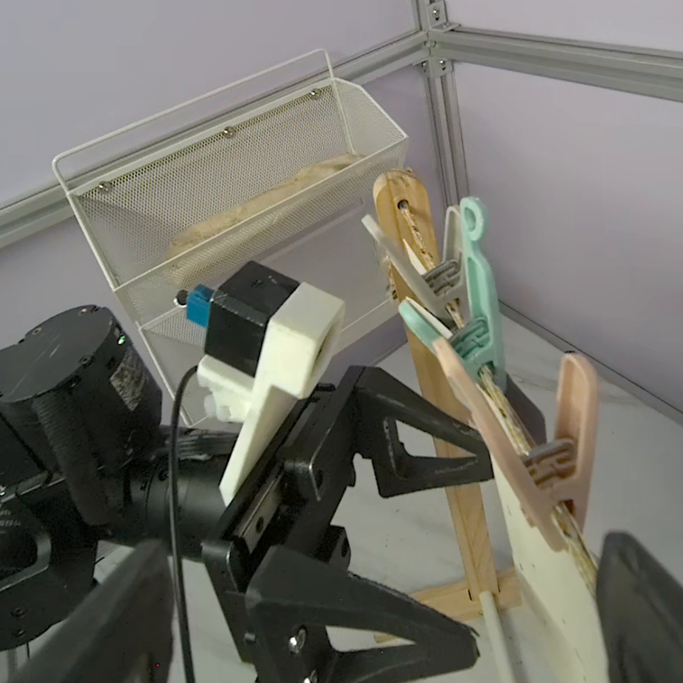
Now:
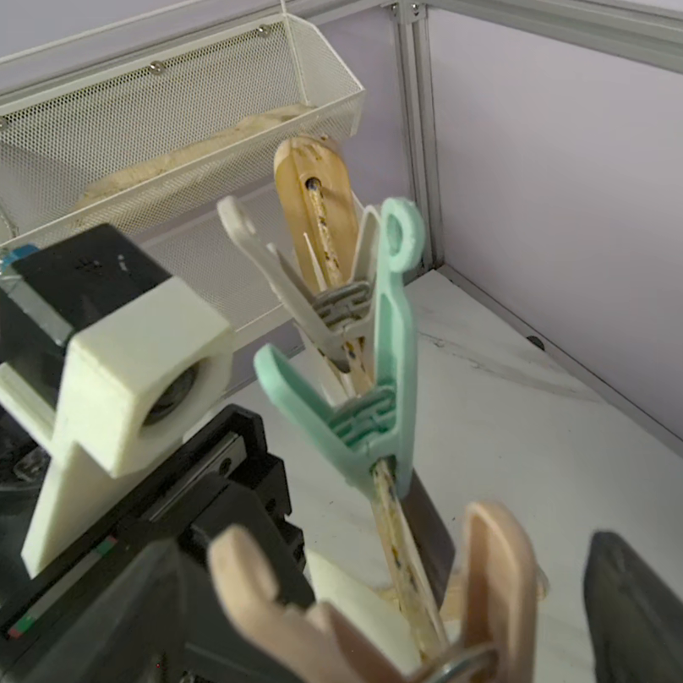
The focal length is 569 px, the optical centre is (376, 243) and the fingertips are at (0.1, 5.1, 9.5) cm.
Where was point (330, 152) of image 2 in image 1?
[415, 180]
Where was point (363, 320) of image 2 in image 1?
[456, 285]
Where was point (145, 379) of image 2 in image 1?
[317, 333]
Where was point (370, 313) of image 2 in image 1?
[461, 277]
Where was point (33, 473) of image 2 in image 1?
[193, 449]
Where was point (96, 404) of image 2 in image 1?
[289, 354]
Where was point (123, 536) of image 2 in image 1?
[281, 462]
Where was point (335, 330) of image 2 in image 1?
[439, 294]
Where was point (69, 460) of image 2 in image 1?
[266, 399]
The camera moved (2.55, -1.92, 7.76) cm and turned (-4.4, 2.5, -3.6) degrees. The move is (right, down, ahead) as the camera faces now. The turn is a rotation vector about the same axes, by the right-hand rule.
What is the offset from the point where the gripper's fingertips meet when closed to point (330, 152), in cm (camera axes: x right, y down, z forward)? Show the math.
Match in image 1: (415, 180)
Lens distortion: small
Without the rotation = (415, 180) rotated by (4.4, -2.5, 3.6) degrees = (396, 137)
Shift in x = 396 - 330 = 66 px
Pixels from centre = 396 - 376 = 20 px
Depth = (focal length * move right - pixels from centre * move ahead) / shift = (569 * 2.55 - 20 * 7.76) / 66 = (1450.95 - 155.2) / 66 = 1295.75 / 66 = 19.6 cm
Right of the camera: about -1.6 cm
Down from the camera: about -2.9 cm
Offset = (right, down, depth) - fingertips = (-1.6, -2.9, 19.6) - (0.1, 5.1, 9.5) = (-1.7, -8.0, 10.1) cm
If I closed now, would that point be between the fingertips? no
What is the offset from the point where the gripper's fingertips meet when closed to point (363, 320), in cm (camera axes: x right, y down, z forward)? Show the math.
Match in image 1: (456, 285)
Lens distortion: small
Without the rotation = (456, 285) rotated by (4.4, -2.5, 3.6) degrees = (429, 245)
Shift in y = 245 - 320 = -75 px
Pixels from centre = 245 - 243 = 2 px
Depth = (focal length * move down - pixels from centre * move ahead) / shift = (569 * (-1.92) - 2 * 7.76) / (-75) = (-1092.48 - 15.52) / (-75) = -1108 / (-75) = 14.8 cm
Right of the camera = (x - centre x) * depth / focal length = (363 - 376) * 14.8 / 569 = -0.3 cm
Down from the camera = (y - centre y) * depth / focal length = (320 - 243) * 14.8 / 569 = 2.0 cm
Offset = (right, down, depth) - fingertips = (-0.3, 2.0, 14.8) - (0.1, 5.1, 9.5) = (-0.4, -3.1, 5.3) cm
If I closed now, would that point be between the fingertips? no
